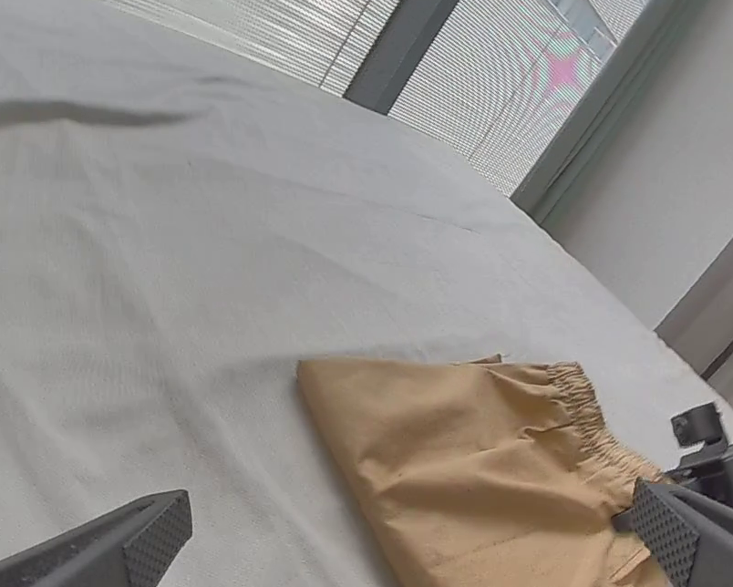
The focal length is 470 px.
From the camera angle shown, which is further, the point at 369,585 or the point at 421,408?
the point at 421,408

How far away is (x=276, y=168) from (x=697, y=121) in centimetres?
195.8

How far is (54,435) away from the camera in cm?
20.4

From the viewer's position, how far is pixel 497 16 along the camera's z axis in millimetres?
1434

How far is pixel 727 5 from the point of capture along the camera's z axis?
1.50 metres

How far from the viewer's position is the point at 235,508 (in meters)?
0.23

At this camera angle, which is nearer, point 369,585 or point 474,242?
point 369,585

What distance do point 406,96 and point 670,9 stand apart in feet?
4.19

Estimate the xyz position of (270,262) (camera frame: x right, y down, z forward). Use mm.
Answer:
(-86, -27, 420)

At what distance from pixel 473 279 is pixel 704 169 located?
1.69 metres

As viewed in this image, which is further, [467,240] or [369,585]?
[467,240]

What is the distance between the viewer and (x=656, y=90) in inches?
69.42

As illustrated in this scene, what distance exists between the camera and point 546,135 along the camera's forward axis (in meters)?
1.96

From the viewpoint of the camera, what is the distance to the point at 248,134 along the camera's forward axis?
640mm

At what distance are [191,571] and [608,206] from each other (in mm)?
2181

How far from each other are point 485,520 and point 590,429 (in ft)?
0.51

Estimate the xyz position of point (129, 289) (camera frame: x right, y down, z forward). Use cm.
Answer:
(-15.9, -0.1, 30.0)

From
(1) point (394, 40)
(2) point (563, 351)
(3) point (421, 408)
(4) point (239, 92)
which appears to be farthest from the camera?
(1) point (394, 40)

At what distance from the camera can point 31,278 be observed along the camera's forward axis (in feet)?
0.85

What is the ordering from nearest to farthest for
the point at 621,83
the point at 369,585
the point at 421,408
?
1. the point at 369,585
2. the point at 421,408
3. the point at 621,83

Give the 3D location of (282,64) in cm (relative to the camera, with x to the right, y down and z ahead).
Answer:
(-25.2, -65.9, 126.7)

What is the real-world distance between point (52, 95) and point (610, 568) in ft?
2.09

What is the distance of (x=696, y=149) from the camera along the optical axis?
1.68 m
